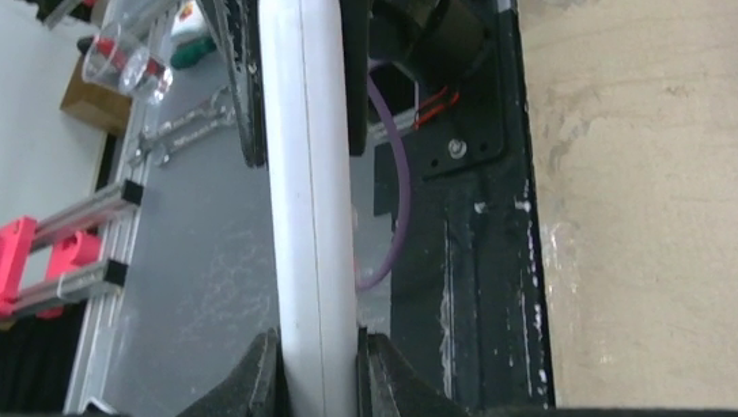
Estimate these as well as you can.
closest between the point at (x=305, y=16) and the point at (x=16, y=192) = the point at (x=305, y=16)
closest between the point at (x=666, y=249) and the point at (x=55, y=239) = the point at (x=666, y=249)
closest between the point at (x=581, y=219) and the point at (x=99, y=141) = the point at (x=581, y=219)
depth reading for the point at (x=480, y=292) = 15.6 inches
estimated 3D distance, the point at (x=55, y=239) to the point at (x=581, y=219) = 29.9 inches
